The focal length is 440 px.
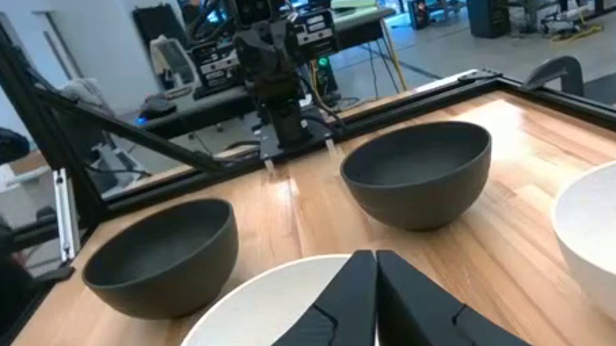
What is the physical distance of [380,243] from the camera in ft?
1.507

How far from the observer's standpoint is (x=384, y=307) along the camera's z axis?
0.085 m

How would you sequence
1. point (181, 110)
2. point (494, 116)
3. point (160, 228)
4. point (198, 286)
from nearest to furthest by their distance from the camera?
point (198, 286) → point (160, 228) → point (494, 116) → point (181, 110)

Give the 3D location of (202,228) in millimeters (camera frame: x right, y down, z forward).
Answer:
(-116, 62, 496)

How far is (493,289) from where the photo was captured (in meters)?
0.350

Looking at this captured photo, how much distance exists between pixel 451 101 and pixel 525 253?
0.454 meters

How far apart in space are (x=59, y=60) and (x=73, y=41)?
9.90 inches

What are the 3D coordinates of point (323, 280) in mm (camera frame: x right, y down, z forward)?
(13, 83, 338)

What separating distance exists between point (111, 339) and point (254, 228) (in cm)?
20.7

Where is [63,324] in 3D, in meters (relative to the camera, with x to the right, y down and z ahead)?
(-0.278, 0.173, 0.510)

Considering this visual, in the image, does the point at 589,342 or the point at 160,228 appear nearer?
the point at 589,342

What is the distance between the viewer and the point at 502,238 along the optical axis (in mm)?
408

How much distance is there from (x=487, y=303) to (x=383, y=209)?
0.126 m

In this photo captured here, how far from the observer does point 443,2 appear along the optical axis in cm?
509.8

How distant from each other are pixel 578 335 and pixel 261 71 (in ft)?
1.466

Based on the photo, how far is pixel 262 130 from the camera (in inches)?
33.80

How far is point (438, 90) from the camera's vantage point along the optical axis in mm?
833

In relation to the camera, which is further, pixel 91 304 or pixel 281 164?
pixel 281 164

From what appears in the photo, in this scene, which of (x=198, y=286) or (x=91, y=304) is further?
(x=91, y=304)

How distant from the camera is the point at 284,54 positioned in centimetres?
55.6

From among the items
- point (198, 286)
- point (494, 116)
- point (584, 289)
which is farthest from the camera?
point (494, 116)

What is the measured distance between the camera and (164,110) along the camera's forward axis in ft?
4.055

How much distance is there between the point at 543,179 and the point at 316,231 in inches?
10.43
